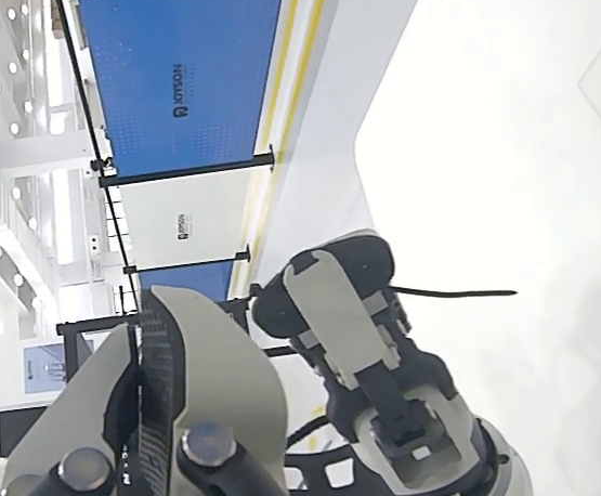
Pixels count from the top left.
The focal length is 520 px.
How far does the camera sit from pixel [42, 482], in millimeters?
Close to 73 mm.
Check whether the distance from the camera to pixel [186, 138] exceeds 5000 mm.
no
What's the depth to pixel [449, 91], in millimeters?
Approximately 545 mm.
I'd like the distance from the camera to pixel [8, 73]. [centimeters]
Pixel [8, 73] sits about 506.8 cm away.
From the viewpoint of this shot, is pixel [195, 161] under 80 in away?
no
